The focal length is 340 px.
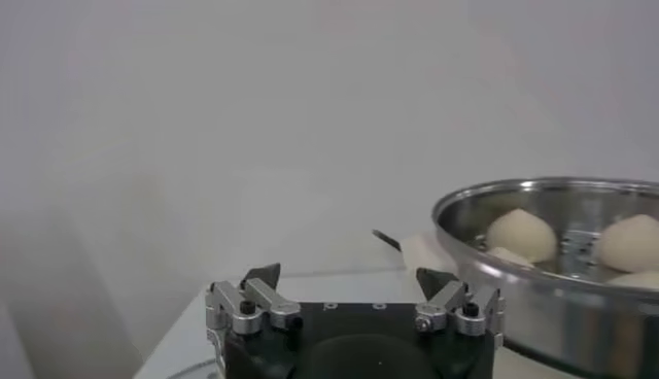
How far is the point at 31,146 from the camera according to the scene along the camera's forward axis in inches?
24.74

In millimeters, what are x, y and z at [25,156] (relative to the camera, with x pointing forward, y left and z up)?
(632, 578, 66)

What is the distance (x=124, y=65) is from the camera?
1.949 feet

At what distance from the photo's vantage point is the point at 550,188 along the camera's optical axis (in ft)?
1.387

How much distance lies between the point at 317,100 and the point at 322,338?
510 mm

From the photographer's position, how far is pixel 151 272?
0.693m

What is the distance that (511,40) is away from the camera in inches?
21.48

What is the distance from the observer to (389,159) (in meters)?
0.621

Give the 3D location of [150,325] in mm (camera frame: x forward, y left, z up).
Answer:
(723, 390, -290)

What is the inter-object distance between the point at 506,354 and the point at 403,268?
41.7 cm

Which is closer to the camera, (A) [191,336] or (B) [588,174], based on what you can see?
(A) [191,336]

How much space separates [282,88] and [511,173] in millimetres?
443

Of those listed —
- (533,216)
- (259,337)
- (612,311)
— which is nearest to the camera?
(259,337)

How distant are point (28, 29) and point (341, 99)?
552 mm

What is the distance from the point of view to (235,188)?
2.123ft

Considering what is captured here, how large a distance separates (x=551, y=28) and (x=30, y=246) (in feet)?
3.412

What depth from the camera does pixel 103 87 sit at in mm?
603

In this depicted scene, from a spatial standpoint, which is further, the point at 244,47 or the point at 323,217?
the point at 323,217

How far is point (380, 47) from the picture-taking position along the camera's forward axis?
571 millimetres

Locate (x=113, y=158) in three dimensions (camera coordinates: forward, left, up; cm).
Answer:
(63.5, 41.2, 6.3)

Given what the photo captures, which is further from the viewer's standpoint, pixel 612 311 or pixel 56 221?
pixel 56 221

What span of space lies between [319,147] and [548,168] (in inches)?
16.50

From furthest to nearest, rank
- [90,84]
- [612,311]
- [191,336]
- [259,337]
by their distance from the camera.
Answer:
[90,84], [191,336], [612,311], [259,337]
